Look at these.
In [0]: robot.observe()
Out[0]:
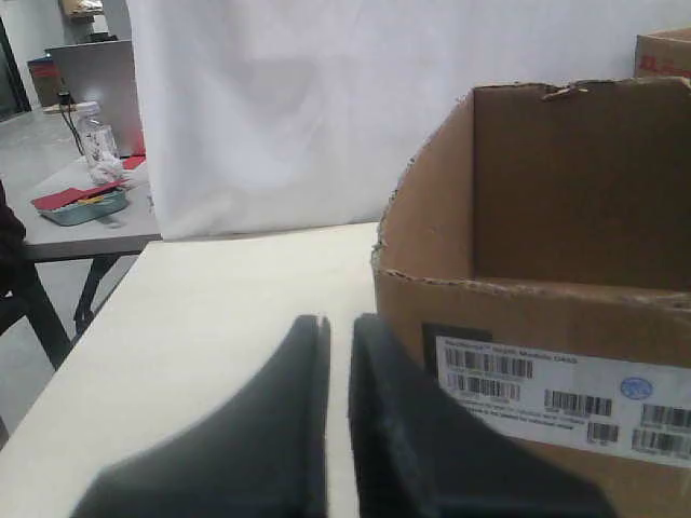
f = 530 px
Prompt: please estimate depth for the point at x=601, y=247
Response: 457 mm

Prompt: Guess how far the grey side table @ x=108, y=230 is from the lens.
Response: 770 mm

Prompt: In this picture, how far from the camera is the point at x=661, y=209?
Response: 421 mm

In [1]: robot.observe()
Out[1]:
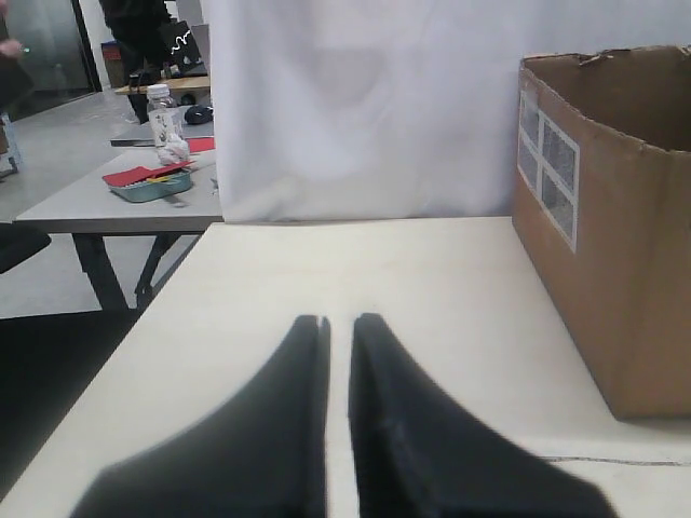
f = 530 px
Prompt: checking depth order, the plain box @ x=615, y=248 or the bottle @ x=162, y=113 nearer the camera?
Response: the plain box

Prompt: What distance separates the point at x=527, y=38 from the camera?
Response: 597 mm

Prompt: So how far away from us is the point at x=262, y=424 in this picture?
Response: 70 mm

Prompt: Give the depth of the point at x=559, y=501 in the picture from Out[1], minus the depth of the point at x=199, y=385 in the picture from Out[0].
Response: -390 mm

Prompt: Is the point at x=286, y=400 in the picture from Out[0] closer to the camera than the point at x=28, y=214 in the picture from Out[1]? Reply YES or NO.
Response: YES

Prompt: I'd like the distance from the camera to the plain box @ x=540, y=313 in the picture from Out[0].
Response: 186 mm

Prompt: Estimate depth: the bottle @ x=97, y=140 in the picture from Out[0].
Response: 972 mm

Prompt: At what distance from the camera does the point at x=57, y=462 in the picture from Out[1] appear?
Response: 372 mm

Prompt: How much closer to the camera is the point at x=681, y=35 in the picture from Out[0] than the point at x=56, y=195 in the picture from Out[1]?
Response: 322 mm

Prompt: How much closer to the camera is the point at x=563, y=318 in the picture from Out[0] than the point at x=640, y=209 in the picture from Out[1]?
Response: 130 mm

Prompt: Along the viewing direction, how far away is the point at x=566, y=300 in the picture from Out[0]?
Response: 181 mm

